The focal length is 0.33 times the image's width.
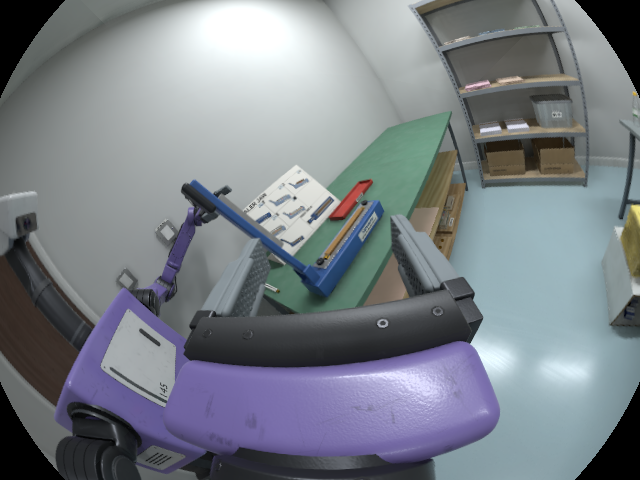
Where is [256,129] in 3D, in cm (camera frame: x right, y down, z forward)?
(-35.1, -61.1, 102.1)

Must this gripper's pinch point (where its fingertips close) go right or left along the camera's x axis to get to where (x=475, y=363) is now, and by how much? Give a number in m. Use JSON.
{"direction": "right", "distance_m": 0.034}

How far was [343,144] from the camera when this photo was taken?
1457 mm

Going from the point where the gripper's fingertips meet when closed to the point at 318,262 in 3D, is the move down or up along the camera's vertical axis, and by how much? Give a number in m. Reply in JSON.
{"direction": "down", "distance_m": 0.063}

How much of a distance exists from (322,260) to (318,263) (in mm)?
14

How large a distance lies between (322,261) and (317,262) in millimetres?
16

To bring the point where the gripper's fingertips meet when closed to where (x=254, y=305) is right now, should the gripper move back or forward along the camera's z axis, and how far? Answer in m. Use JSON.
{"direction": "back", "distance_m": 0.032}

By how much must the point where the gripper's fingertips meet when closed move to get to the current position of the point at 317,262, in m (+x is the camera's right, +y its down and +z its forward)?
(-0.012, 0.063, 0.458)

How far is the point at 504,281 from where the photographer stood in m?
0.946

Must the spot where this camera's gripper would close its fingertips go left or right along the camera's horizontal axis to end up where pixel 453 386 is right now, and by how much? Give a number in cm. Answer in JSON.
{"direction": "right", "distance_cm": 2.6}

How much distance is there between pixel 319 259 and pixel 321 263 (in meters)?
0.018

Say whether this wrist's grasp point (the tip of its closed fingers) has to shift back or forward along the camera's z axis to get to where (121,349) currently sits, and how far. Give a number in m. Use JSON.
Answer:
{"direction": "forward", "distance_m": 0.058}

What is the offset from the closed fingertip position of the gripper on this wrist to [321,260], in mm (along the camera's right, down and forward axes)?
(0, 57, 454)

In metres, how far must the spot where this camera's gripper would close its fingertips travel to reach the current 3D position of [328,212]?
0.854

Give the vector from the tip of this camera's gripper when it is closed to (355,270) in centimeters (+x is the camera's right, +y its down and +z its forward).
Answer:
(10.1, 8.8, 46.3)

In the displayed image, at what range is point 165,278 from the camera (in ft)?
2.233

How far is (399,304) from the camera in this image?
2.43 inches

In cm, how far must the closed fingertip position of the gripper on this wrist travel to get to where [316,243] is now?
71.3

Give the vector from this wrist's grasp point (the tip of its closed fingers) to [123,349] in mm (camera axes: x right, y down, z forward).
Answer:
(-346, 188, 62)
